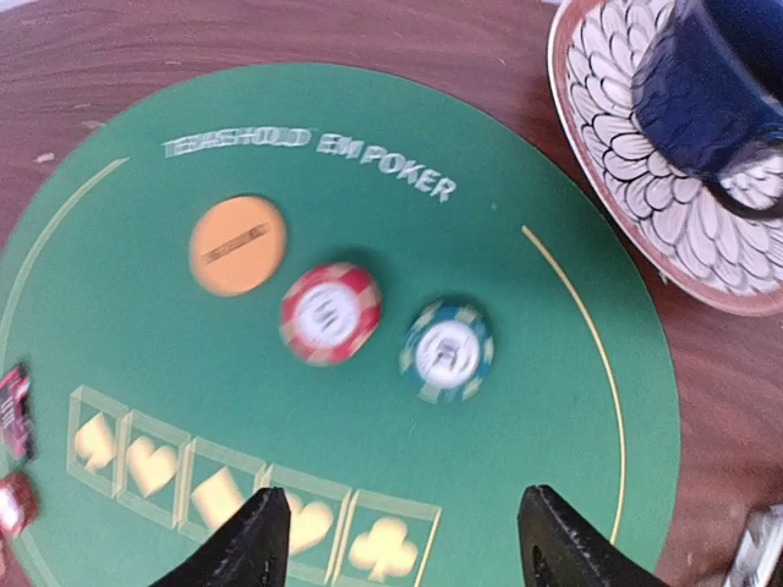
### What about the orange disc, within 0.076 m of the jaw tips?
no

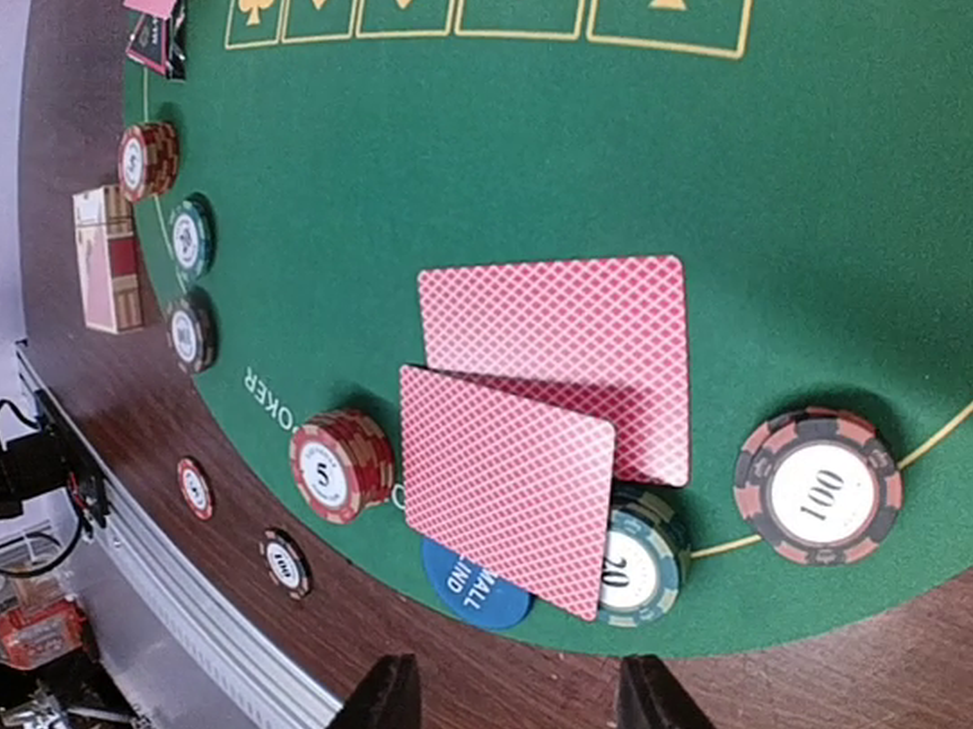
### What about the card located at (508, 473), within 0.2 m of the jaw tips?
yes

